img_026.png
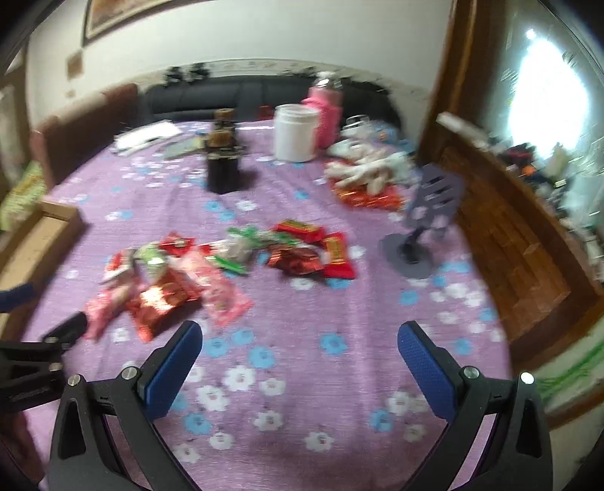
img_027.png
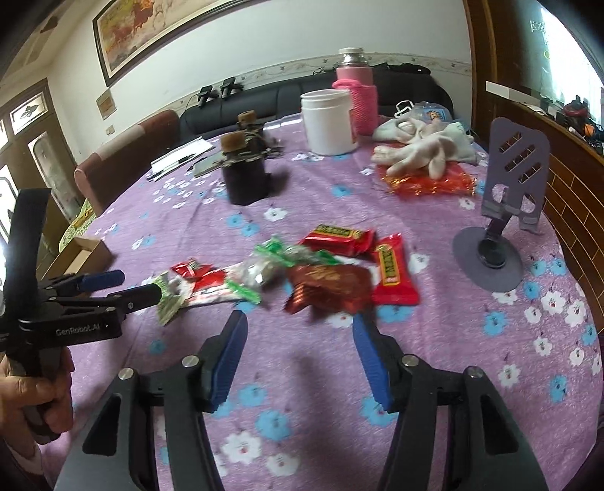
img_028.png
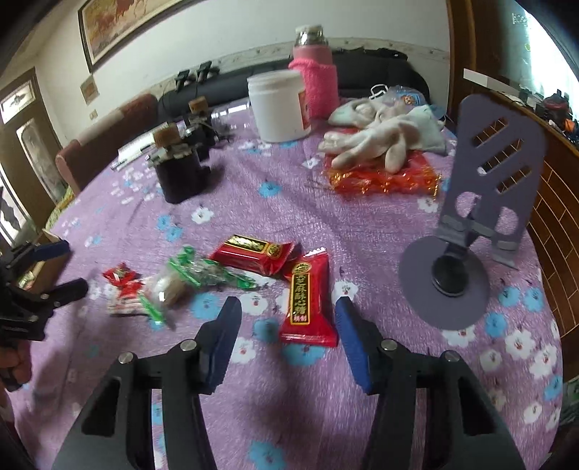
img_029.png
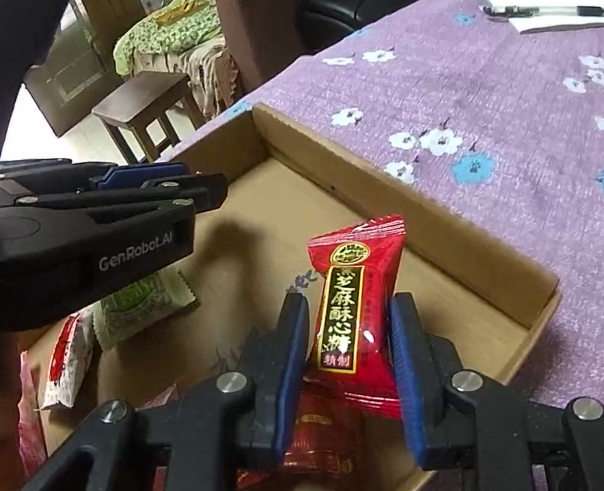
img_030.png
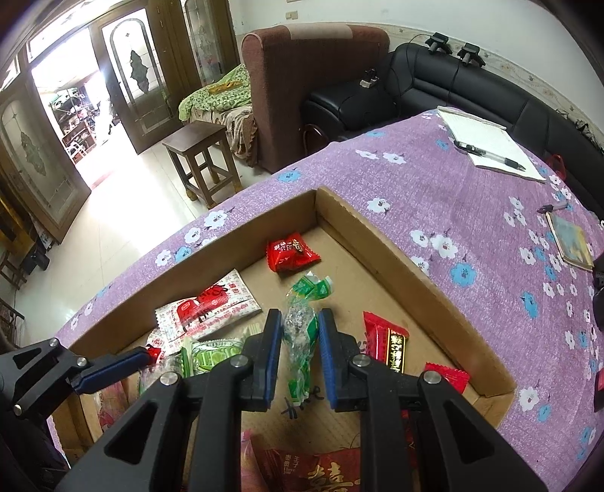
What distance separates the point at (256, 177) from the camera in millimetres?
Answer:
1439
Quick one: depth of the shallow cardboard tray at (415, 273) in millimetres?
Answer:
122
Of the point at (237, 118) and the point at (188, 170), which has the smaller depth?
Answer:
point at (237, 118)
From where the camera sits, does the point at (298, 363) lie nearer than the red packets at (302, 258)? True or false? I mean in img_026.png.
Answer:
true
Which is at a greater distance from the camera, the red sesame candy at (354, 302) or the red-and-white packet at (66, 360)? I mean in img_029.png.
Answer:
red-and-white packet
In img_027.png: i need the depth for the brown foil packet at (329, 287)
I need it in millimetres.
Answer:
150
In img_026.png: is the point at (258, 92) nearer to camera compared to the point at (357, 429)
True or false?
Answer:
false
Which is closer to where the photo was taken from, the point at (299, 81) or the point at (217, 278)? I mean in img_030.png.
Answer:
point at (217, 278)
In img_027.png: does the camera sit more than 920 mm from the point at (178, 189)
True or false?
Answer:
false
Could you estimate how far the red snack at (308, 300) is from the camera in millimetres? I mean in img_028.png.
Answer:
126
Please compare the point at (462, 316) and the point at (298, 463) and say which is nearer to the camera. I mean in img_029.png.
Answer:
point at (298, 463)
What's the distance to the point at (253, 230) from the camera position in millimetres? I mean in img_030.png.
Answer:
160
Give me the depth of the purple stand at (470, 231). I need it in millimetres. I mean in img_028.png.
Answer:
91
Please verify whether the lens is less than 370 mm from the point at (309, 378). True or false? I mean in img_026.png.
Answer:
true
